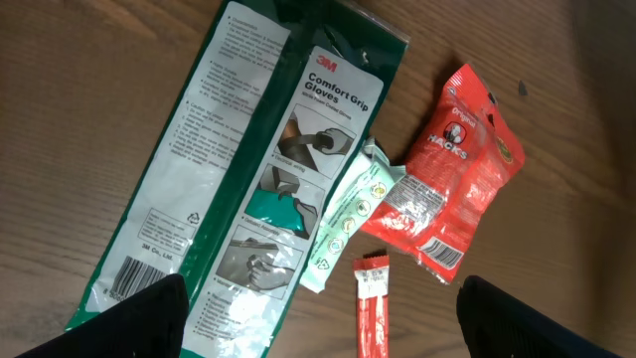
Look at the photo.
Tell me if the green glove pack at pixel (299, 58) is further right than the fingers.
Nope
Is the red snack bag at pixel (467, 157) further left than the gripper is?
Nope
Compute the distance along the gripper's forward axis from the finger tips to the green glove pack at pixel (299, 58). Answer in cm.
17.7cm
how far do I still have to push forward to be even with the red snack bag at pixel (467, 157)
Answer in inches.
6.8in
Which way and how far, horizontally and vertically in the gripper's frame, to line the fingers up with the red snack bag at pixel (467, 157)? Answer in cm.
12.1cm right / 2.7cm down
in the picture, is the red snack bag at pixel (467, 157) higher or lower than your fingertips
Higher
